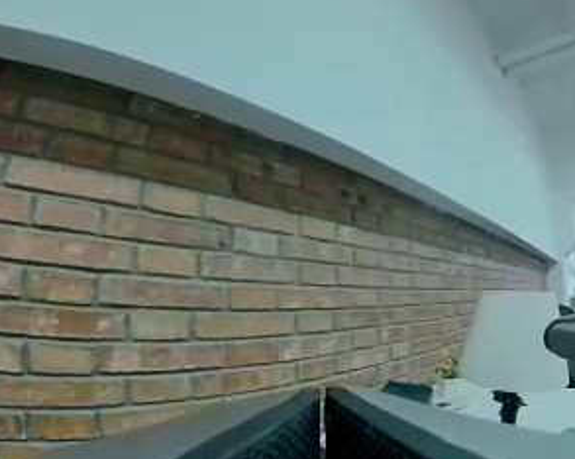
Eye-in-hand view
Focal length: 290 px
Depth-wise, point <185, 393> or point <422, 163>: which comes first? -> point <185, 393>
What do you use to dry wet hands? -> A towel
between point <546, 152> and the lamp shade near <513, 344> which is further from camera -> point <546, 152>
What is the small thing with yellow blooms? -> A flowering plant
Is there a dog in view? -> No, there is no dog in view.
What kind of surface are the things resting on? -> A white tabletop
